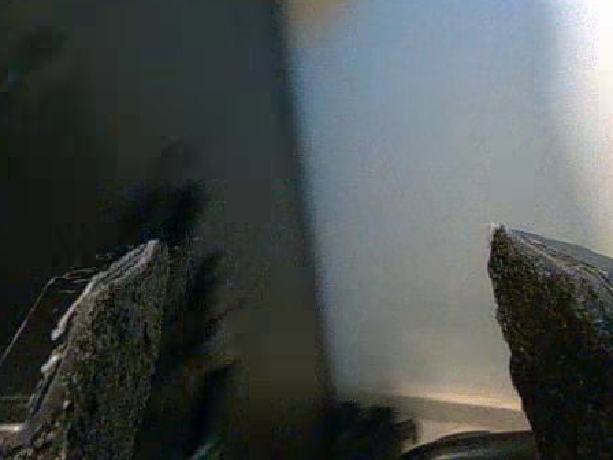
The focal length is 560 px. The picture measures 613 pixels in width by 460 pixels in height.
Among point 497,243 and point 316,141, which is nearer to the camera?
point 497,243

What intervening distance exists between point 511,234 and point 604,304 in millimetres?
30

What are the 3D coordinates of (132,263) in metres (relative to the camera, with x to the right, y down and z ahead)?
(-0.029, 0.005, 0.090)

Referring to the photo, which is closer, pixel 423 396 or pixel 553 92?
pixel 553 92

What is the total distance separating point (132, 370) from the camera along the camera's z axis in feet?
0.30

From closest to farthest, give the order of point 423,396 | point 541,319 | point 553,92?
point 541,319, point 553,92, point 423,396

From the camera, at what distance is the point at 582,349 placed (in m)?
0.08

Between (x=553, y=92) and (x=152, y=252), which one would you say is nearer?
(x=152, y=252)

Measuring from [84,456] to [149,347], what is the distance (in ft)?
0.11

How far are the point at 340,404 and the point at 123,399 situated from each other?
83.9 cm

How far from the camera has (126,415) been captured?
88 mm

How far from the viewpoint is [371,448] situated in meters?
0.85

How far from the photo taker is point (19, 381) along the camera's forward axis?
0.07 metres

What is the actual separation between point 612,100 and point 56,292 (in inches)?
18.80

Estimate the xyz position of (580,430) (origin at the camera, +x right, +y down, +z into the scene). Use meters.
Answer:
(0.038, 0.027, 0.080)

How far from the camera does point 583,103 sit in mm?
455

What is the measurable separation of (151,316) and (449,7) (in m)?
0.39

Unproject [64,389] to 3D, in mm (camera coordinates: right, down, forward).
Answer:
(-28, 19, 64)

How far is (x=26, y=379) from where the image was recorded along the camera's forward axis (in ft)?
0.21

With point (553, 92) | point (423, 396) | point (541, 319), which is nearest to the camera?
point (541, 319)

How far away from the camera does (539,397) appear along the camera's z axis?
0.09 metres

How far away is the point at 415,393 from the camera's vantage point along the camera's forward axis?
2.884 ft
